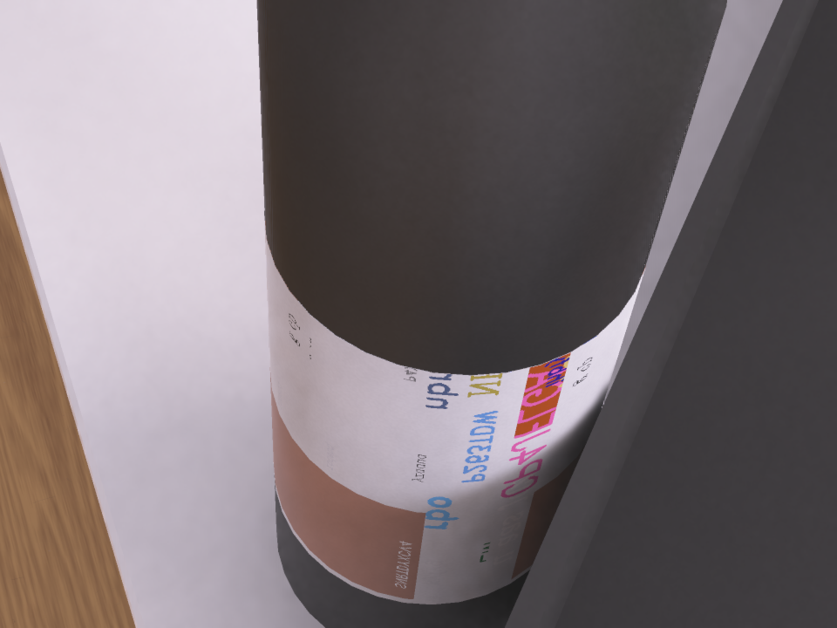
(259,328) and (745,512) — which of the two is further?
(259,328)

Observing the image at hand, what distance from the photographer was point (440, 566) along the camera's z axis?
14.92 inches

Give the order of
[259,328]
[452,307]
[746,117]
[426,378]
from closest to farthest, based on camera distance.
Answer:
1. [452,307]
2. [426,378]
3. [746,117]
4. [259,328]

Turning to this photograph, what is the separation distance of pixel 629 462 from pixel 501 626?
75 mm

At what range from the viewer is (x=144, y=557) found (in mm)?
444

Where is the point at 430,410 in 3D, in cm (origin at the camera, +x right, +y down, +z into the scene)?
(0.3, 2.1, 31.7)

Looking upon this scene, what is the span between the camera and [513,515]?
0.365m

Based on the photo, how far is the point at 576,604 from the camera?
441 mm

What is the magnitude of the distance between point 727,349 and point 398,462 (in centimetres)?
19.9

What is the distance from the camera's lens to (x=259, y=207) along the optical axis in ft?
1.733

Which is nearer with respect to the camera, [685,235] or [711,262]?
[685,235]

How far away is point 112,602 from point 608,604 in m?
1.048

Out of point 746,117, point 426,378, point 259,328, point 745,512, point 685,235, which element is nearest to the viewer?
point 426,378

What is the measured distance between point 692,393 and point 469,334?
214mm

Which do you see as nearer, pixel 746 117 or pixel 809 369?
pixel 746 117

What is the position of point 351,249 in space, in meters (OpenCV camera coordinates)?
(-0.013, -0.013, 0.282)

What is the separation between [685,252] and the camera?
14.69 inches

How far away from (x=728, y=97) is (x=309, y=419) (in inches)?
11.65

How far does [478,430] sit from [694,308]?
0.676 feet

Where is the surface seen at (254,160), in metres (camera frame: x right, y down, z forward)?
(-0.062, -0.058, 0.541)

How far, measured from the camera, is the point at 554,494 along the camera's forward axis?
374 millimetres

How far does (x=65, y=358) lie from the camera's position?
1.590 feet

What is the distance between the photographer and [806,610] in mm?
445
